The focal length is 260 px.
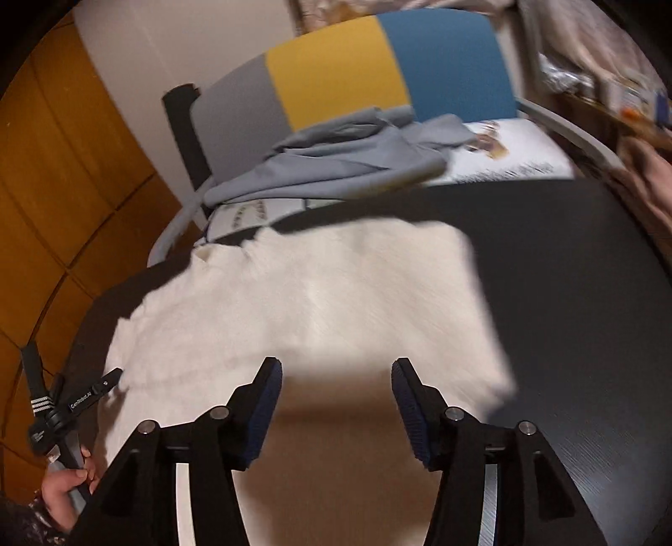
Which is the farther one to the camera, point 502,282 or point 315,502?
point 502,282

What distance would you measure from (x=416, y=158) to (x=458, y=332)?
1.542 feet

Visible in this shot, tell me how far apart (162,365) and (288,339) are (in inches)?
6.47

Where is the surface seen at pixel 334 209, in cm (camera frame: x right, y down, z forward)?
(-0.1, -11.2, 33.5)

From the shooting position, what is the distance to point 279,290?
243 mm

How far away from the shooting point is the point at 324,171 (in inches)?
23.12

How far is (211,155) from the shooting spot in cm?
81.9

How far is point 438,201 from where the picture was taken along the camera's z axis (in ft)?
0.918

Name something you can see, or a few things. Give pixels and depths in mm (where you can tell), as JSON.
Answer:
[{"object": "grey garment", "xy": [336, 163], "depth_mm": 580}, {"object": "chair", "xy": [336, 66]}]

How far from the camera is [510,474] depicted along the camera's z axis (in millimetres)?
49

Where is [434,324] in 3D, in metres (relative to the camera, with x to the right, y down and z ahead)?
(0.073, 0.023, 0.182)

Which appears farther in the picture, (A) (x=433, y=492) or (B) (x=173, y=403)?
(B) (x=173, y=403)

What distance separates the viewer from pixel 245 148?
2.576ft

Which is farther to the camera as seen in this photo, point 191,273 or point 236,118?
point 236,118

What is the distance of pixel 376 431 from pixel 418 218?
222 mm

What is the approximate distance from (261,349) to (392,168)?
482mm

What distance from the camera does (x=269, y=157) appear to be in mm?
731

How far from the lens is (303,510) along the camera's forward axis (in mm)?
123
